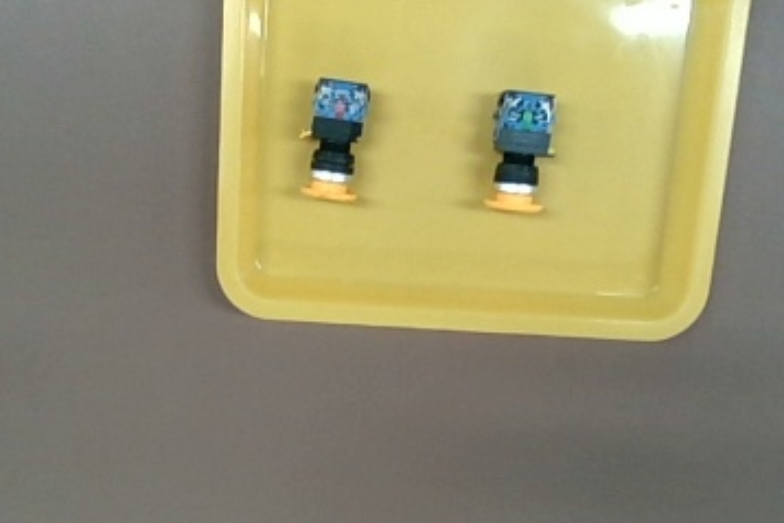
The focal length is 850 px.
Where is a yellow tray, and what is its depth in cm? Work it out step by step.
Pixel: (443, 12)
Edges: (222, 112), (729, 139)
Size in pixels = √((729 − 222)² + (139 − 112)²) = 508 px
Actual size ≈ 33.0 cm
Distance = focal length × actual size / size in pixels = 850 × 33.0 / 508 = 55.2 cm
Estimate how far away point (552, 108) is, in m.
0.548
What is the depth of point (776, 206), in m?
0.580
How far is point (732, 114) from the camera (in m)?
0.543
